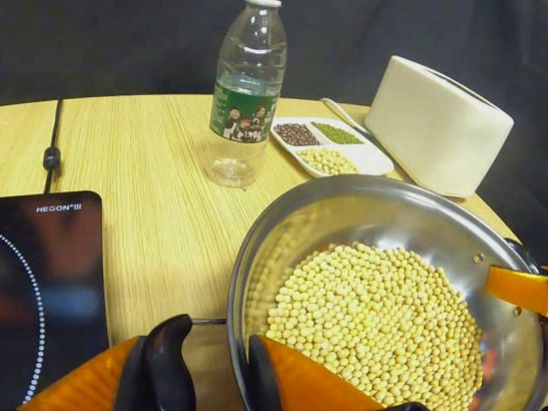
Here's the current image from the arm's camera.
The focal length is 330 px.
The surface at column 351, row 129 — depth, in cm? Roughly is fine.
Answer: 51
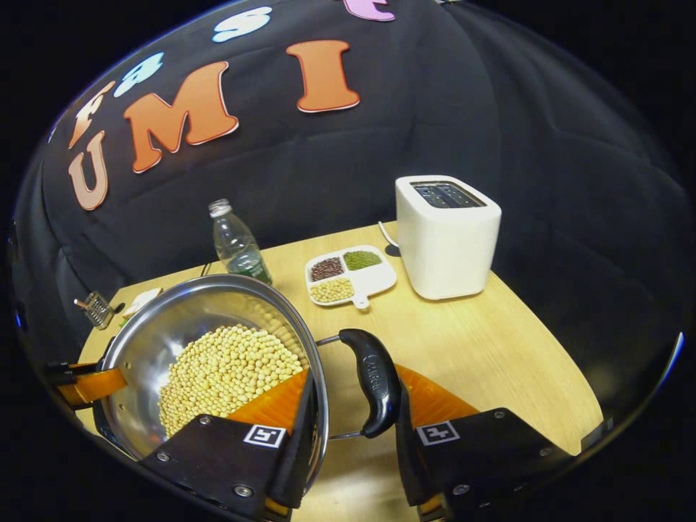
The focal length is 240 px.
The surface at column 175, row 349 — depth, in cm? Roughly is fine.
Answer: 20
